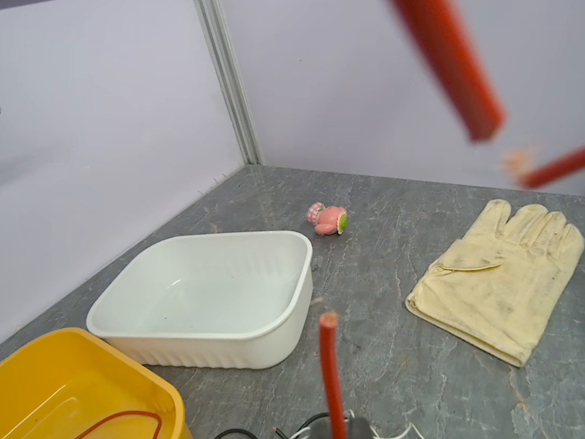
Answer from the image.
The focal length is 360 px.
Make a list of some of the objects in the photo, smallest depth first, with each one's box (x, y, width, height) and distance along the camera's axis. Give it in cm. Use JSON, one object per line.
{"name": "beige work glove", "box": [405, 200, 179, 167], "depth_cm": 40.5}
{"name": "white plastic bin", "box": [87, 231, 225, 137], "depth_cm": 47.4}
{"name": "pink toy", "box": [307, 202, 40, 33], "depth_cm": 53.1}

